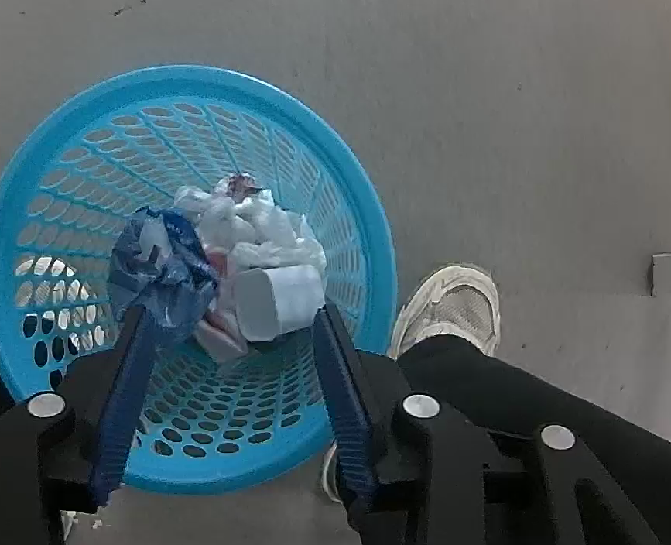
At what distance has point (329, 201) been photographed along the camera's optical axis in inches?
12.02

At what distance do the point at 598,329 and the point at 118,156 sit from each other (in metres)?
0.534

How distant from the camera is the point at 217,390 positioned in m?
0.402

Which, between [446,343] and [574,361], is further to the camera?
[574,361]

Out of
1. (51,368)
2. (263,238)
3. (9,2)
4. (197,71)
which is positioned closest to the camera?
(197,71)

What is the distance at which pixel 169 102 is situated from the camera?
0.270m

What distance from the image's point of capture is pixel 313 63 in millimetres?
492

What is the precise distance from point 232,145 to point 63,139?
128 mm

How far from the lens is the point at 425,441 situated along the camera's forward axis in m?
0.082

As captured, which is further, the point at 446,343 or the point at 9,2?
the point at 9,2

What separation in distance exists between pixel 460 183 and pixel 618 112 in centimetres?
24.8

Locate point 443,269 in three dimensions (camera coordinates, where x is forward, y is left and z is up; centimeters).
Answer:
(47.3, -10.9, 0.1)

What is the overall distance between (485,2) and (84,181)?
49.4 cm

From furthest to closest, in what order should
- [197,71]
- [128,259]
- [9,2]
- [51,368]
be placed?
1. [9,2]
2. [128,259]
3. [51,368]
4. [197,71]

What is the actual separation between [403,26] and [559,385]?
44.9cm

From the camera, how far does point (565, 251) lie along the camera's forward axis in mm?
499

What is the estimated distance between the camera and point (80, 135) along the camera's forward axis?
10.49 inches

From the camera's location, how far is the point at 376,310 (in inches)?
10.16

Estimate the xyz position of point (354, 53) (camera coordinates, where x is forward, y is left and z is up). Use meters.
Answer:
(0.493, -0.029, 0.242)

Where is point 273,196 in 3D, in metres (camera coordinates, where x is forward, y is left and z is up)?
(0.446, 0.059, 0.073)

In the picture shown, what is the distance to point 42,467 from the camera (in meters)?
0.061

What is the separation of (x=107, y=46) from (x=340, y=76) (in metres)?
0.290

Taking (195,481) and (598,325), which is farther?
(598,325)
